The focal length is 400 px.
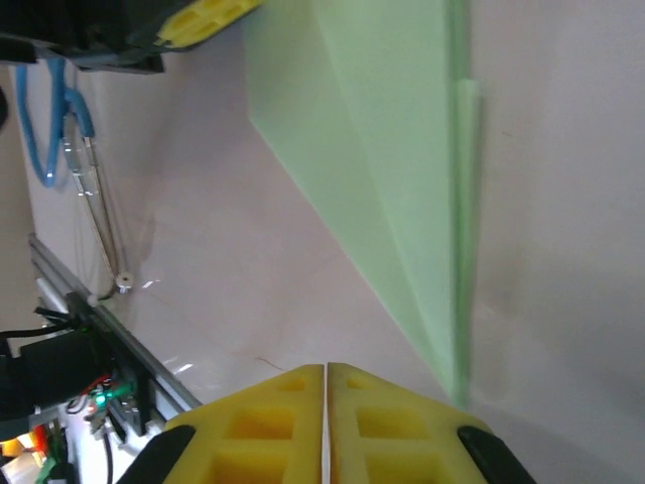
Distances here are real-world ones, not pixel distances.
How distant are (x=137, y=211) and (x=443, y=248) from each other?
23.2cm

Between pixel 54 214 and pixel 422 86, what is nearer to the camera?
pixel 422 86

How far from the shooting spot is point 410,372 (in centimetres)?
13.4

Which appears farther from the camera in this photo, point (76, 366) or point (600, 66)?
point (76, 366)

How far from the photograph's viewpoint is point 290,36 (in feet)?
0.476

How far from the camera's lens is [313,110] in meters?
0.143

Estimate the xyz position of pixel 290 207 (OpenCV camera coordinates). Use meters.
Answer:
(-0.012, -0.014, 0.162)

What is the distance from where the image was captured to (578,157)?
0.089 m

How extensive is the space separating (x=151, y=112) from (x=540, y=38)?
21.3 centimetres

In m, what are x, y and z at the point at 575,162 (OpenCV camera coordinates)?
(0.058, -0.018, 0.090)

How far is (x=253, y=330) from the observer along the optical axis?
0.652 ft

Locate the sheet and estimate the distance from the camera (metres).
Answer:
[383,151], 0.126 metres

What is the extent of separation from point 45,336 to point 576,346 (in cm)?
50.4

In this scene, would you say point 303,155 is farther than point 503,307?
Yes

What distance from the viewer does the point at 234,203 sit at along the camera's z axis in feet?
0.624

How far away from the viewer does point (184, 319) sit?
10.00 inches

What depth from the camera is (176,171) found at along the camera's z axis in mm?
226

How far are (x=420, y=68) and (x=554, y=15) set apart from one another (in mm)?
34
